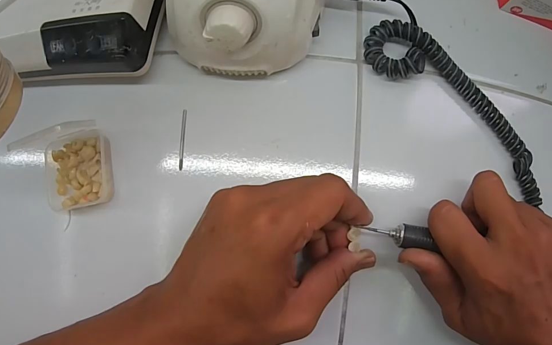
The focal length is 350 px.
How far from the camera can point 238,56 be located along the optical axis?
0.722 ft

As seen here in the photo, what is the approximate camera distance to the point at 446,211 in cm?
19.6

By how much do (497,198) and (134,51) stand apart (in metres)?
0.248

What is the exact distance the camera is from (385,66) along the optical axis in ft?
0.781

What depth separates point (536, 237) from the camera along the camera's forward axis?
0.167 metres

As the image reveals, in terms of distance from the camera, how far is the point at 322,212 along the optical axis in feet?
0.582

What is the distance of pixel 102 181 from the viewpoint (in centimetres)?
23.0

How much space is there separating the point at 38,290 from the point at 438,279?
31.9 cm

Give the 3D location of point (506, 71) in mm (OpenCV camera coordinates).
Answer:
(198, -92, 247)

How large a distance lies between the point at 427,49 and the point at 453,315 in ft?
0.625

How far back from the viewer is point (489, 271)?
0.553 ft

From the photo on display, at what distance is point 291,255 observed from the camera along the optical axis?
170 millimetres

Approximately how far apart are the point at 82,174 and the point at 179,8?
0.139 meters

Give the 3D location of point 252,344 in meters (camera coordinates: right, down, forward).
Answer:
(-0.013, 0.094, 0.175)

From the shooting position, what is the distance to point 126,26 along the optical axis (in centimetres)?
19.1

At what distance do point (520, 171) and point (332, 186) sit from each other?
16.7 cm

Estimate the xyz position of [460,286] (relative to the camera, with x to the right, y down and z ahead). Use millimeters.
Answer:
(120, 72, 195)

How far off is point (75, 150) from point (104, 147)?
0.095ft
